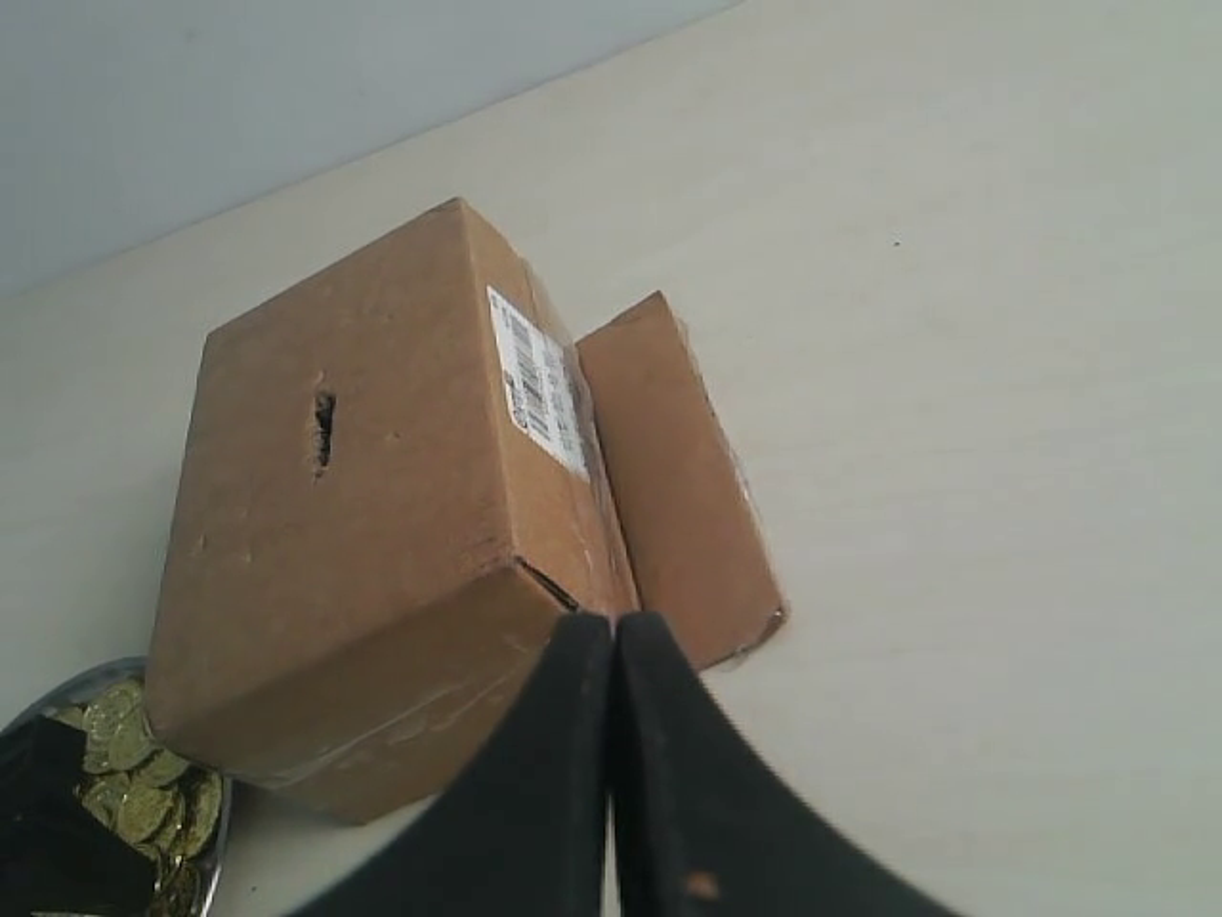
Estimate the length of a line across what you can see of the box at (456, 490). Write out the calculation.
Real span ≈ 22.5 cm
Edges: (156, 629), (698, 378)
Span in pixels = √((698 - 156)² + (629 - 378)²) = 597 px
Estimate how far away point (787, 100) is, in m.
0.505
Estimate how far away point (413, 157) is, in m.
0.664
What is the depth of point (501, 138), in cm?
62.2
